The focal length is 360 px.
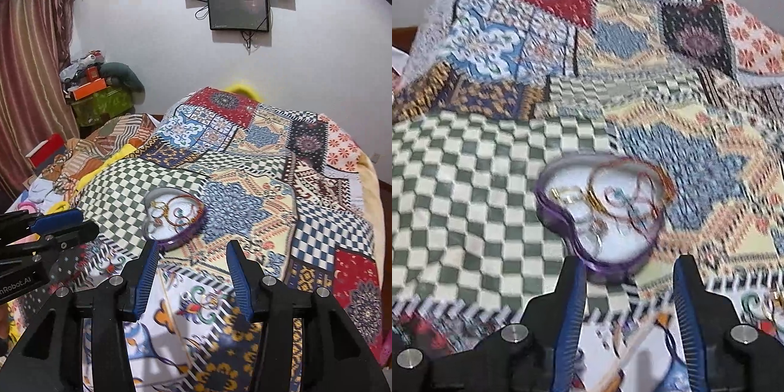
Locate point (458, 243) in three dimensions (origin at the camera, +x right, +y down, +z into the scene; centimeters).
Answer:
(-9.3, 3.4, 24.2)

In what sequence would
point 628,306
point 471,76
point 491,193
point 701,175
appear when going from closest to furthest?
point 628,306 → point 491,193 → point 701,175 → point 471,76

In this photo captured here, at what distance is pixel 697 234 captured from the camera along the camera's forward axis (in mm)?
259

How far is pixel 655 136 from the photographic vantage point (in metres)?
0.34

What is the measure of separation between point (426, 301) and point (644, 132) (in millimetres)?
243

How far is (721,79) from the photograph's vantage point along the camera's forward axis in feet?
1.61

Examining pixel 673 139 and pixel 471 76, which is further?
pixel 471 76

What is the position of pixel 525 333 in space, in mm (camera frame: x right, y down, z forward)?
(-16, 33, 81)

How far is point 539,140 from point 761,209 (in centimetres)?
20.0

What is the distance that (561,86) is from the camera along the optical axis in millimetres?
447

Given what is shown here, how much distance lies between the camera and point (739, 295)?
0.22 meters

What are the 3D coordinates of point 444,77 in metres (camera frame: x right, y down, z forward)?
(-0.172, -0.136, 0.379)

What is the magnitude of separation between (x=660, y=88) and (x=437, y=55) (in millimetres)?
291

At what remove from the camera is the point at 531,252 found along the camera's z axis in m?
0.26

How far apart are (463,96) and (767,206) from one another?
1.060 feet

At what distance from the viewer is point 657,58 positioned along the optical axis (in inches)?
21.56

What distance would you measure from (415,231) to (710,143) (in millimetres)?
288

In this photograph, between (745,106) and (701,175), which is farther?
(745,106)

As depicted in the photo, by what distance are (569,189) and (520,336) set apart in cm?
19.5

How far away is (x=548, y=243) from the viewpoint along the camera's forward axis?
0.865 ft

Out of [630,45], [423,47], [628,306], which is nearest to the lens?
[628,306]

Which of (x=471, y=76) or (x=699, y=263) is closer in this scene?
(x=699, y=263)

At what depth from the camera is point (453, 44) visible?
0.42m
